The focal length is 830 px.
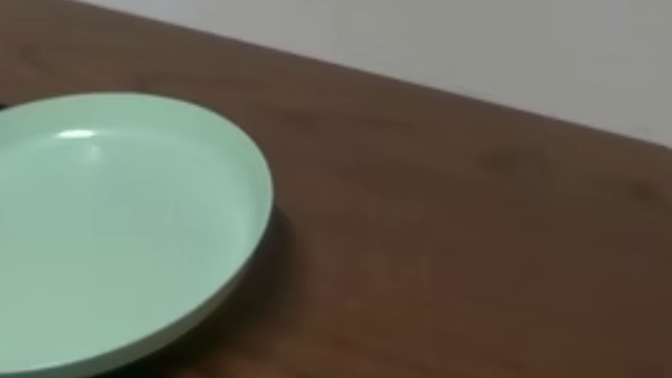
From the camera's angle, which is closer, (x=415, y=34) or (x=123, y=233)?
(x=123, y=233)

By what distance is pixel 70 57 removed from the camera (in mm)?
551

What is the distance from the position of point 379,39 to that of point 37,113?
0.28 meters

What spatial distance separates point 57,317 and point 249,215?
88 mm

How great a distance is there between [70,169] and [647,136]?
15.83 inches

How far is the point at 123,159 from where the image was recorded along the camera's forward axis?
399 millimetres

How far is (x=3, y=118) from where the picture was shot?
1.293ft

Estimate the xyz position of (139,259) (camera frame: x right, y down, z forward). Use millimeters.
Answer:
(-86, 30, 358)

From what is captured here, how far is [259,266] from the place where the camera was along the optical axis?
0.40 m

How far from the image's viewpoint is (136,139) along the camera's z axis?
405 millimetres

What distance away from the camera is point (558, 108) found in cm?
60.2

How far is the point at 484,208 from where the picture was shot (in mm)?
474

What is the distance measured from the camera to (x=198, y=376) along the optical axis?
1.084ft

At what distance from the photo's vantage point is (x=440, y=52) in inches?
23.70

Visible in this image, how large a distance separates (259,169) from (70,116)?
0.11m

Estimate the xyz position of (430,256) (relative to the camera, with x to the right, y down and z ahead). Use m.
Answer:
(0.047, 0.034, 0.425)

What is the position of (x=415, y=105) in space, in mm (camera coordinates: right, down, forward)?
(53, -57, 570)

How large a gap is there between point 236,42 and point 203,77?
0.236ft

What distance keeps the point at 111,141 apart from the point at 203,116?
4.8 centimetres

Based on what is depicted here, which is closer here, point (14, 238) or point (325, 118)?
point (14, 238)

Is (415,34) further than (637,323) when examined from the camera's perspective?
Yes
